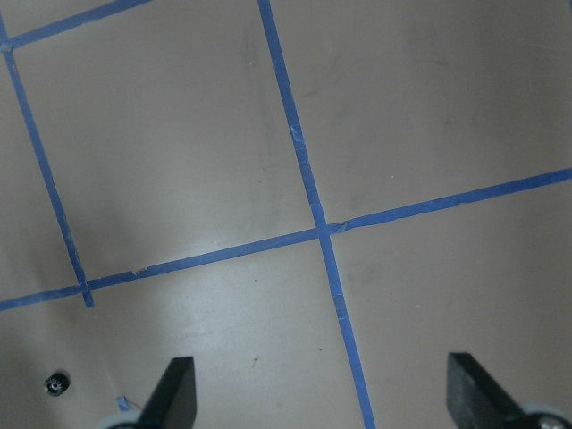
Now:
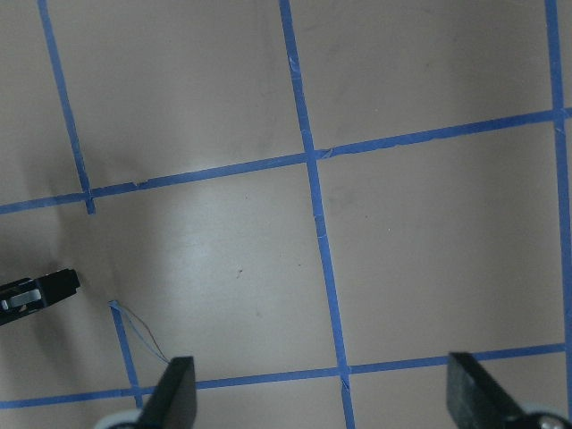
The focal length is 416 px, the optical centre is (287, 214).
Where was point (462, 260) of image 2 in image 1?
[504, 334]
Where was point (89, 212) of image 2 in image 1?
[87, 305]
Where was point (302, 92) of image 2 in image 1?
[308, 163]
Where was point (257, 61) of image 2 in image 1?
[256, 133]
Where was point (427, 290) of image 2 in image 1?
hidden
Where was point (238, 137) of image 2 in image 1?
[241, 216]
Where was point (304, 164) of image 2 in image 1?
[316, 241]
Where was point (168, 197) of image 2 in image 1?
[170, 284]
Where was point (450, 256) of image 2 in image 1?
[489, 330]
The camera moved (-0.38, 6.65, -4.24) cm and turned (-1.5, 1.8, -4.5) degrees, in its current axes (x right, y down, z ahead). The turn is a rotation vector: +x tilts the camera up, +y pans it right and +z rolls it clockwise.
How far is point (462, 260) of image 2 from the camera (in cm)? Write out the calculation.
Match in image 1: (504, 334)
Lens distortion: small
With the camera's turn undone = (504, 334) rotated by (1.5, -1.8, 4.5) degrees = (477, 336)
Disparity in y = 336 - 260 = 76 px
Pixels from centre = 336 - 214 = 122 px
Depth = (focal length × move down - pixels from centre × move ahead) / disparity = (416 × 6.65 - 122 × (-4.24)) / 76 = (2766.4 - (-517.28)) / 76 = 3283.68 / 76 = 43.2 cm
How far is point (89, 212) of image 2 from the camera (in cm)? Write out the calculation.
Match in image 1: (87, 305)
Lens distortion: small
With the camera's turn undone = (87, 305) rotated by (1.5, -1.8, 4.5) degrees = (65, 278)
Disparity in y = 278 - 212 = 66 px
Pixels from centre = 278 - 214 = 64 px
Depth = (focal length × move down - pixels from centre × move ahead) / disparity = (416 × 6.65 - 64 × (-4.24)) / 66 = (2766.4 - (-271.36)) / 66 = 3037.76 / 66 = 46.0 cm
